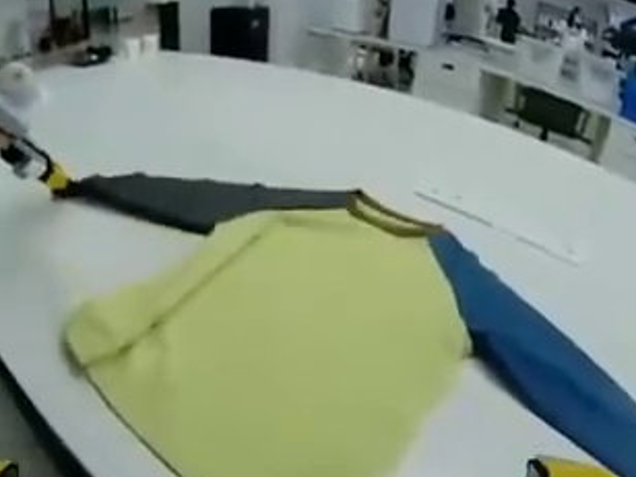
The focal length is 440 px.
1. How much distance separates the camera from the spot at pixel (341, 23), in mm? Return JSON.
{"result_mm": 2643}
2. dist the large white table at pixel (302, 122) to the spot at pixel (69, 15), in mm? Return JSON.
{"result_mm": 6437}
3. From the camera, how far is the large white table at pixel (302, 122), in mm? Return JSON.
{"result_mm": 896}
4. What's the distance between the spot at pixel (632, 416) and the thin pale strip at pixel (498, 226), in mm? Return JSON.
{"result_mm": 344}
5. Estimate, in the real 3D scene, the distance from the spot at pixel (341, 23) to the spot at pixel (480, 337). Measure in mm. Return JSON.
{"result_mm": 2713}
